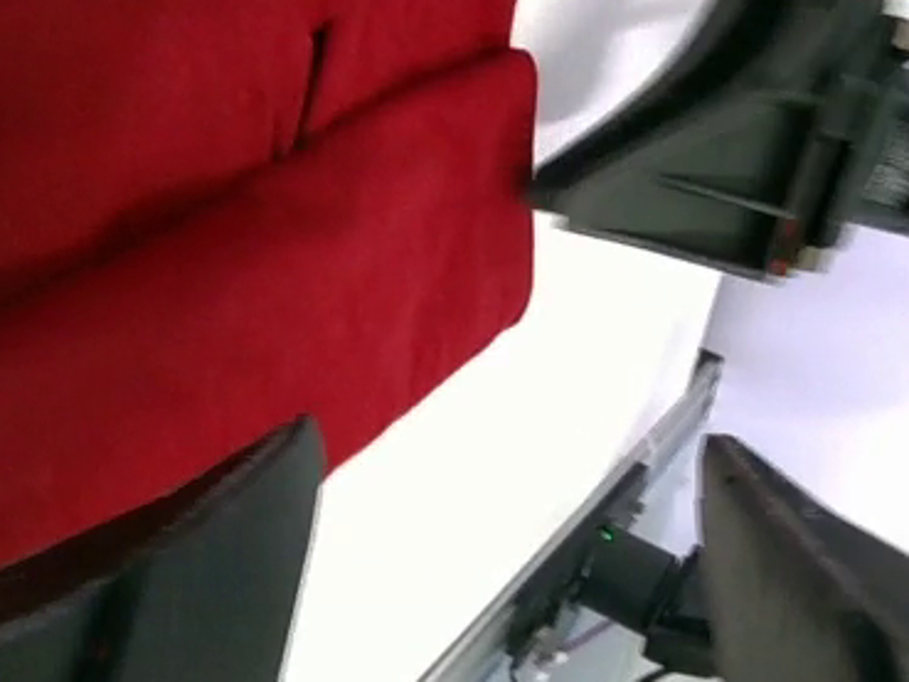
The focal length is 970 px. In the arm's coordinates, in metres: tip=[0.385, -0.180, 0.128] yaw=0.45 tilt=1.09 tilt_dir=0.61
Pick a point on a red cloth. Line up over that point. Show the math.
Red cloth: pixel (146, 94)
Going straight down, the gripper lands at: (29, 243)
Offset right in the image ≈ 0.034 m
Offset up in the image ≈ 0.017 m
Image right, in the arm's axes = (cos(yaw), sin(yaw)) = (cos(0.45), sin(0.45)) = (0.900, 0.435)
Image up, in the arm's axes = (-sin(yaw), cos(yaw)) = (-0.435, 0.900)
Move = offset right · image right + offset up · image up = 0.034 · (0.900, 0.435) + 0.017 · (-0.435, 0.900) = (0.023, 0.030) m
Goal = tip + move = (0.385, -0.180) + (0.023, 0.030) = (0.408, -0.150) m
Distance to move = √(0.023² + 0.030²) = 0.038 m
Lined up already (within 0.02 m)? 0.038 ≥ 0.02, so no
